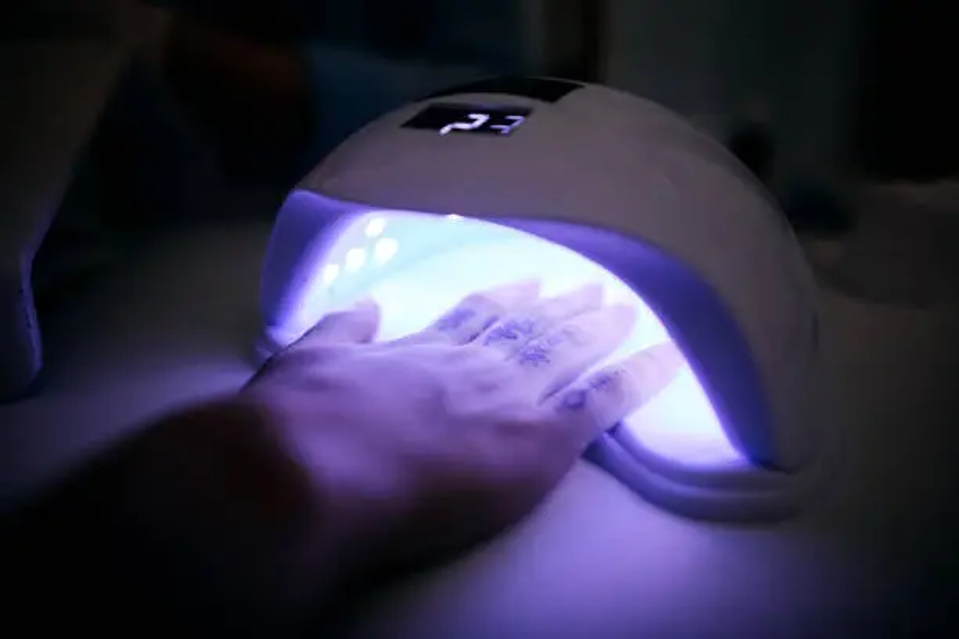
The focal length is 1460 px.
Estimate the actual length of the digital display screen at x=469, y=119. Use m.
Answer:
0.045
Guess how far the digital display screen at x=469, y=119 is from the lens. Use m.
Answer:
0.524
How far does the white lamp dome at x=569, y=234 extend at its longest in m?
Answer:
0.195
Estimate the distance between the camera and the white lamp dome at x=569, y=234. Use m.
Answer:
0.475
